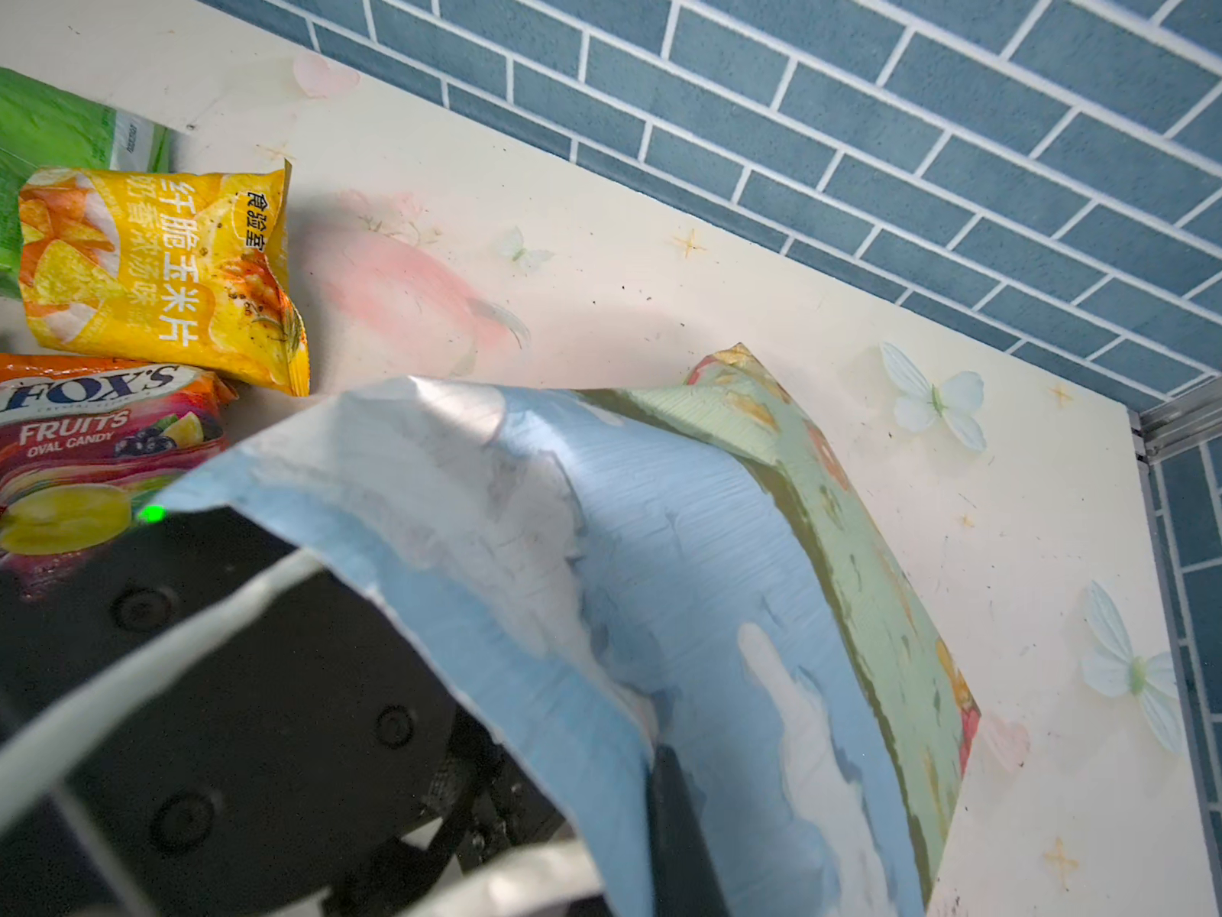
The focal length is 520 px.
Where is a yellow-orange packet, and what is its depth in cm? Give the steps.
Position in the image: (155, 256)
Edge pixels: (161, 175), (164, 360)
Apparent size = sqrt((164 - 161)^2 + (360 - 175)^2) = 185 px
Physical size ≈ 9.4 cm
Depth = focal length * physical size / apparent size = 520 * 9.4 / 185 = 26.4 cm
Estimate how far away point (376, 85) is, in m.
0.429
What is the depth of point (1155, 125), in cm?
33.8
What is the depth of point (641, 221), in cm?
44.0
